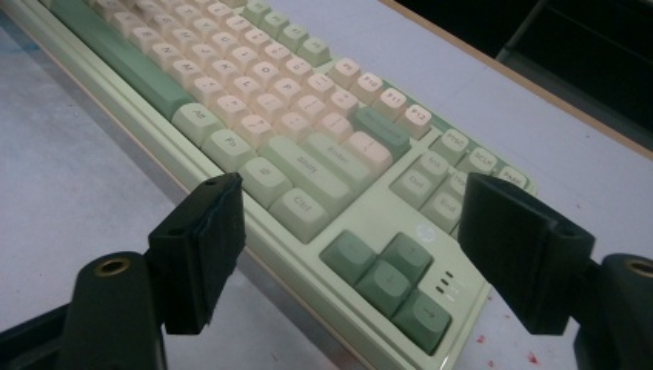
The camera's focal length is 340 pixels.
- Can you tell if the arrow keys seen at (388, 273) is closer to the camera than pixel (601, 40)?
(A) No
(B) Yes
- B
